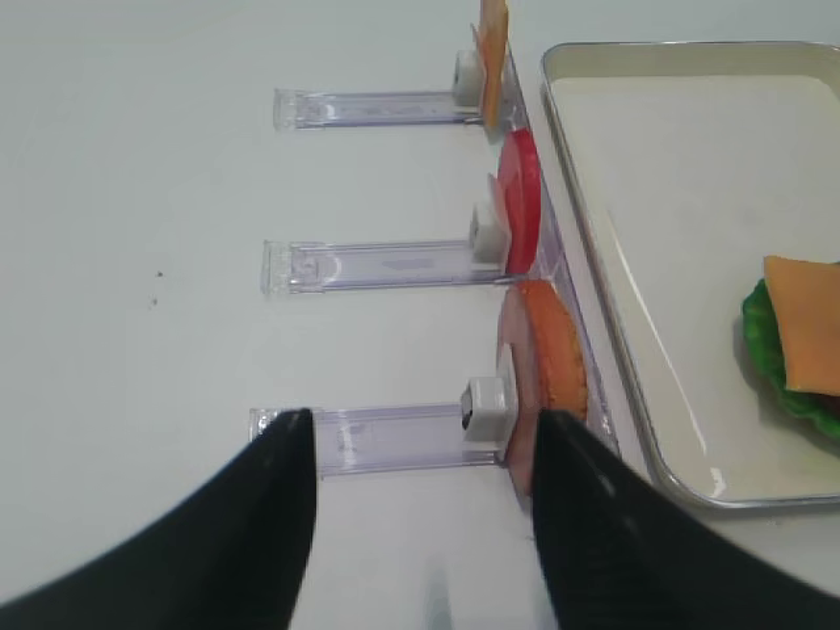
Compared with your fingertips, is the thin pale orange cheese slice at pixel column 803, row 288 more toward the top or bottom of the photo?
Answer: Top.
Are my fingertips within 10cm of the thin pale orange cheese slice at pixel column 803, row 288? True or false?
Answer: False.
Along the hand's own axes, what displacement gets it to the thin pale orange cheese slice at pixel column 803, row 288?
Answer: Right by 20.3cm, down by 5.6cm and forward by 21.5cm.
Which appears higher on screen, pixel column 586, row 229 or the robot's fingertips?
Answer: Pixel column 586, row 229.
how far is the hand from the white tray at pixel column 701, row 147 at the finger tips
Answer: About 42.2cm.
